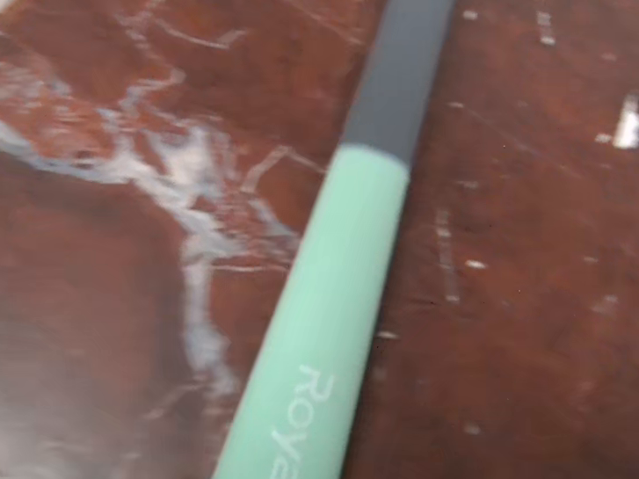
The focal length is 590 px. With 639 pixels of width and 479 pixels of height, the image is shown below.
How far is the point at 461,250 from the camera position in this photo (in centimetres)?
12.3

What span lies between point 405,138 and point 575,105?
0.044 meters

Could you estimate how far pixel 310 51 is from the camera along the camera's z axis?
130 millimetres

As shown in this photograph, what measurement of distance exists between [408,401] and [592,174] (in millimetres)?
63

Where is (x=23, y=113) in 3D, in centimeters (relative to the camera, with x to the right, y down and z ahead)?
(-6.0, -2.4, 12.3)

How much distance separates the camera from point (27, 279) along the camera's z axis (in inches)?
4.58

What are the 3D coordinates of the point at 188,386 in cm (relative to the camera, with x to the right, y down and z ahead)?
(-2.4, 2.5, 11.4)

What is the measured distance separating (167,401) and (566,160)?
0.096 metres

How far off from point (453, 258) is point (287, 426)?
1.84 inches

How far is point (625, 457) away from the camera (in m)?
0.116

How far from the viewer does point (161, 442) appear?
112 mm

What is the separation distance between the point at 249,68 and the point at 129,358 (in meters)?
0.061

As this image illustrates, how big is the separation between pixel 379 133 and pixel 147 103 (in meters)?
0.049

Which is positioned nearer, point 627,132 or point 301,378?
point 301,378

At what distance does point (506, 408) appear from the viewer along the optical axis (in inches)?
4.60

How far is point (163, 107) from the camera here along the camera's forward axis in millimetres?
125

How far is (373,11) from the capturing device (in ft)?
0.439

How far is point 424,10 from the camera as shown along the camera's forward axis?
0.130m

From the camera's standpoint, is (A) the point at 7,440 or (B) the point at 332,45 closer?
(A) the point at 7,440

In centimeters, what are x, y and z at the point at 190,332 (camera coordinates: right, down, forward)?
(-2.4, 1.6, 11.6)
